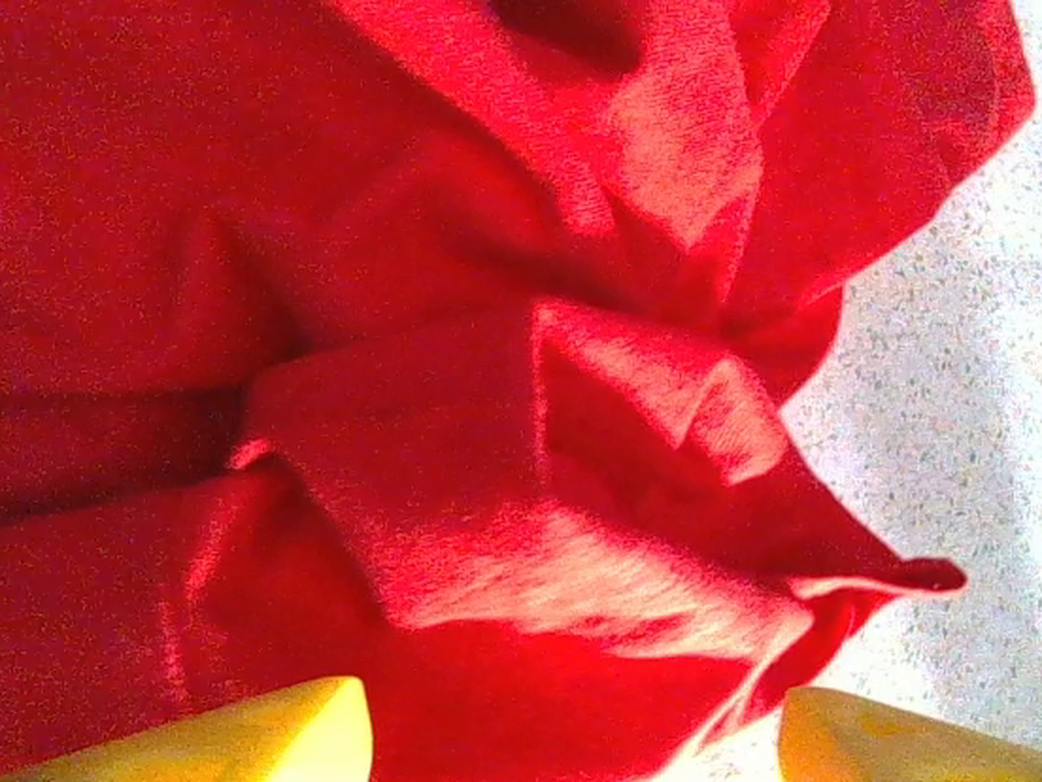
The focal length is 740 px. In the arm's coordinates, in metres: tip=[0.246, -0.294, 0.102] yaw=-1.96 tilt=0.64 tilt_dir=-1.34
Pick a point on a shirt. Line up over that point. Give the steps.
Shirt: at (525, 473)
Spot straight below the gripper: (471, 640)
Offset right in the picture ≈ 0.000 m
Offset up in the picture ≈ 0.030 m
Picture right, in the arm's axes = (cos(yaw), sin(yaw)) = (cos(-1.96), sin(-1.96)) = (-0.379, -0.925)
Picture up, in the arm's axes = (-sin(yaw), cos(yaw)) = (0.925, -0.379)
Move = offset right × picture right + offset up × picture up = 0.000 × (-0.379, -0.925) + 0.030 × (0.925, -0.379) = (0.028, -0.011) m
New position = tip + move = (0.246, -0.294) + (0.028, -0.011) = (0.274, -0.305) m
Distance to move = √(0.028² + (-0.011)²) = 0.030 m
Lined up to begin with (within 0.02 m)? 0.030 ≥ 0.02, so no
